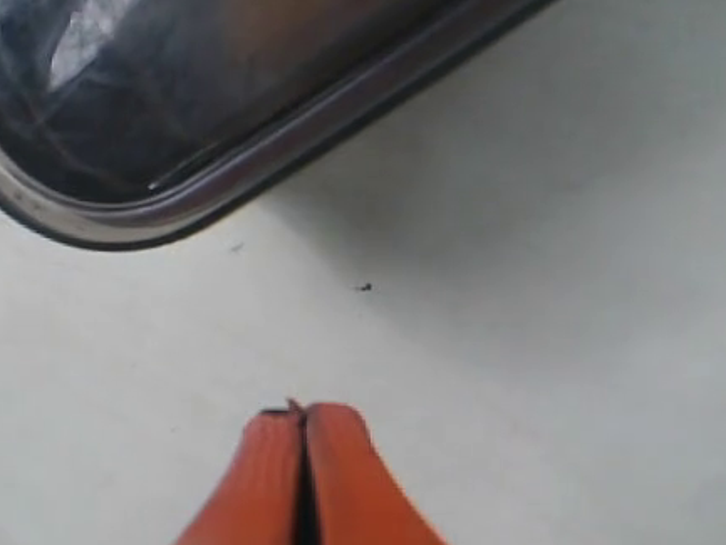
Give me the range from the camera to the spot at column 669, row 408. ~218 millimeters
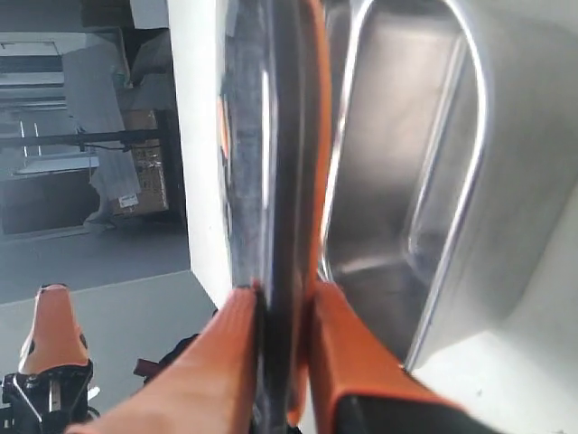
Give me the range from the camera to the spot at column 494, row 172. ~131 millimeters
